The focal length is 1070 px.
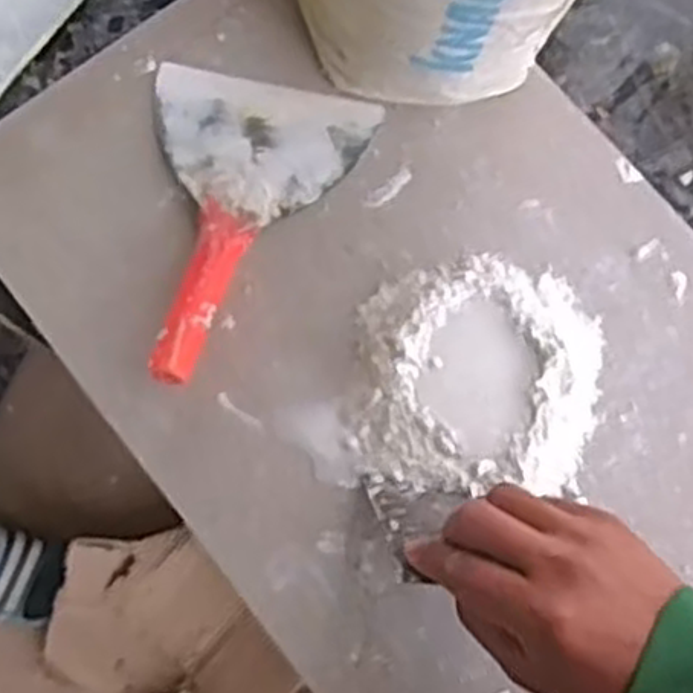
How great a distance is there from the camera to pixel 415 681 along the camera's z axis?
605 millimetres

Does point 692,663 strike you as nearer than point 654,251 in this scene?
Yes

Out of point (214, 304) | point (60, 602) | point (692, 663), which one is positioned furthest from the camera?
point (60, 602)

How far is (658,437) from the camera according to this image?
0.646 meters

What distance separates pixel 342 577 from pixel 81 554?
2.610 ft

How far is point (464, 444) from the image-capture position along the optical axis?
2.014 ft

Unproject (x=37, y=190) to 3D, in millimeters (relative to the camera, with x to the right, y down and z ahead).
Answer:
(-187, -95, 633)

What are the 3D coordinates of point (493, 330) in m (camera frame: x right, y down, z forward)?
(0.085, -0.010, 0.629)

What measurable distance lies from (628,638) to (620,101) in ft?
1.183

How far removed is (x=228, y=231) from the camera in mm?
626

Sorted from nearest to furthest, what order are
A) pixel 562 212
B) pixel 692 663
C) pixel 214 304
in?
pixel 692 663, pixel 214 304, pixel 562 212

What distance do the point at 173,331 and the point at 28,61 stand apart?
214 mm

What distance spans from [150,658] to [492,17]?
1.021 meters

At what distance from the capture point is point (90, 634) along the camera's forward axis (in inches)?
52.62

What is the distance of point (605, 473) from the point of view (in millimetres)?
637

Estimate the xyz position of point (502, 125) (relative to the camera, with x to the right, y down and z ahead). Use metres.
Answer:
(0.099, -0.140, 0.680)

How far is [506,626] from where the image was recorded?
1.647 ft

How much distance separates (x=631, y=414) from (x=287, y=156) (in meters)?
0.256

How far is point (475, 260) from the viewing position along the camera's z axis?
2.166 ft

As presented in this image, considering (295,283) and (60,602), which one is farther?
(60,602)

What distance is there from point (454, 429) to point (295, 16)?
0.936ft

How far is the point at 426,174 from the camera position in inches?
26.37
